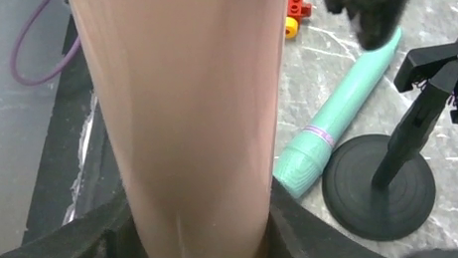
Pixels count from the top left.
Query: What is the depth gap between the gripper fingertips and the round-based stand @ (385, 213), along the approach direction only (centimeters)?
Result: 12.4 centimeters.
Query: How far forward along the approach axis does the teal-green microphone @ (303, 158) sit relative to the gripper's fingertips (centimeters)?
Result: 16.8 centimeters.
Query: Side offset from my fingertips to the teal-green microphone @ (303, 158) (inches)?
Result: 3.3 inches right.
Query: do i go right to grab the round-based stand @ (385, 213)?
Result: Yes.
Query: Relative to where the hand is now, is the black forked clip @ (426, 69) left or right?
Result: Right.
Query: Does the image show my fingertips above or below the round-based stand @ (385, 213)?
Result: Above.
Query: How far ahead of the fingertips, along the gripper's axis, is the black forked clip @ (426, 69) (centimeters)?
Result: 10.7 centimeters.
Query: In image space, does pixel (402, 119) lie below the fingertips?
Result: No.
